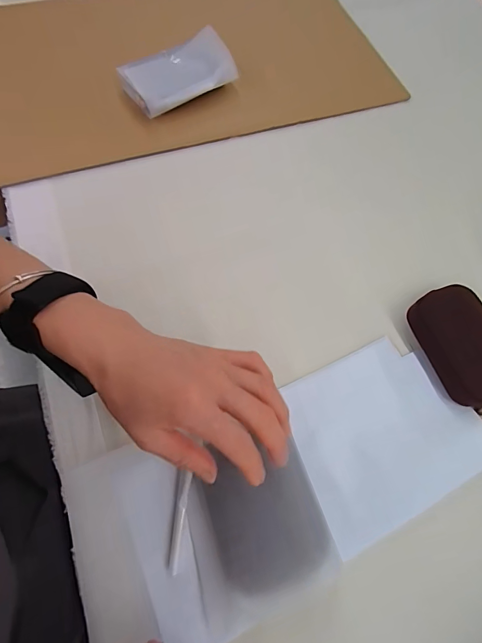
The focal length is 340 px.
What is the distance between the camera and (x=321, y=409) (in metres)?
0.322

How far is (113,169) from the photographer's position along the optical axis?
0.433 m

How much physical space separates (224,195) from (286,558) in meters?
0.370

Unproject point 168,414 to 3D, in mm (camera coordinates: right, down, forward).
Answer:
(-43, 55, 211)

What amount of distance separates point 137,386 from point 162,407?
0.073 feet

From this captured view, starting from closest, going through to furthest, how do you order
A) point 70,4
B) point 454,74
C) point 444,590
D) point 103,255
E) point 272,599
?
1. point 272,599
2. point 444,590
3. point 103,255
4. point 70,4
5. point 454,74

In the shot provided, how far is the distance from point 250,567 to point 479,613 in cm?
19.1

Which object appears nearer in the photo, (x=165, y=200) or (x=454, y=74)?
(x=165, y=200)

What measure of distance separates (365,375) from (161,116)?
1.371ft

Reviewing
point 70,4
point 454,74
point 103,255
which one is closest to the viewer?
point 103,255

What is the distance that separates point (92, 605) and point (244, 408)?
19.9cm

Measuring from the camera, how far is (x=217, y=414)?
8.49 inches

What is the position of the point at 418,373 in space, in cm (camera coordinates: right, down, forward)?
(17.5, 5.0, 33.0)

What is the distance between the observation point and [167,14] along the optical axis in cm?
60.9

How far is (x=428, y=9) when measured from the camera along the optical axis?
58.6cm

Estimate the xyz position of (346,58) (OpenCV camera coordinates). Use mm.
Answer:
(163, -407, 502)

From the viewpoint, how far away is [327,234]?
41.3cm

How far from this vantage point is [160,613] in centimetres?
26.7

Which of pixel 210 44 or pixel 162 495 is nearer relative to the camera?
pixel 162 495

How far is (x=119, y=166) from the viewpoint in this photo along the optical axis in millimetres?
434

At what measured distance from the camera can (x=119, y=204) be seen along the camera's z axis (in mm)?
420

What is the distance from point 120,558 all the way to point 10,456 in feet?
0.483
